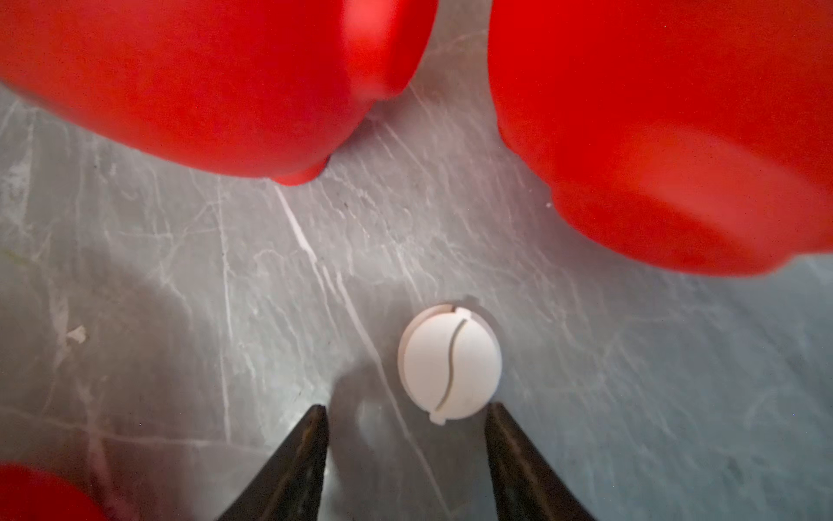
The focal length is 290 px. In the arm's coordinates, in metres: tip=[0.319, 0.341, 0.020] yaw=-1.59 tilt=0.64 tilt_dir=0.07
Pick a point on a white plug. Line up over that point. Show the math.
White plug: pixel (450, 363)
Going straight down, the gripper lands at: (410, 415)
Offset right in the image ≈ 0.014 m
Offset up in the image ≈ 0.016 m
Image right, in the arm's axes = (cos(yaw), sin(yaw)) = (cos(-1.59), sin(-1.59)) = (-0.019, -1.000)
Image up, in the arm's axes = (-sin(yaw), cos(yaw)) = (1.000, -0.019)
Move = offset right × image right + offset up × image up = 0.014 × (-0.019, -1.000) + 0.016 × (1.000, -0.019) = (0.016, -0.014) m
Target = tip + move = (0.319, 0.341) + (0.016, -0.014) = (0.335, 0.327) m
Distance to move = √(0.016² + (-0.014)²) = 0.021 m
Lined up before the move (within 0.02 m)? 0.021 ≥ 0.02, so no
